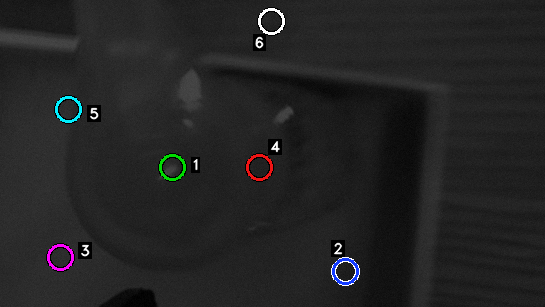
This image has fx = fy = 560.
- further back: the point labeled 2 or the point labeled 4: The point labeled 2
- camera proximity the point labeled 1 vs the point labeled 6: The point labeled 1
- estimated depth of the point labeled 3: 27.3 centimetres
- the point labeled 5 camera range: 27.0 centimetres
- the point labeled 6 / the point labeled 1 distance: 17.9 centimetres
